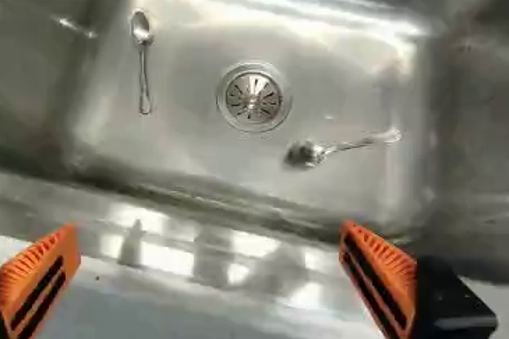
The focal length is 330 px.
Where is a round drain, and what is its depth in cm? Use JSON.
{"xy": [254, 99], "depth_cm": 50.2}
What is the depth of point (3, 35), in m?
0.339
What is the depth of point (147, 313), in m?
1.064
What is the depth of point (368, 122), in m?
0.487
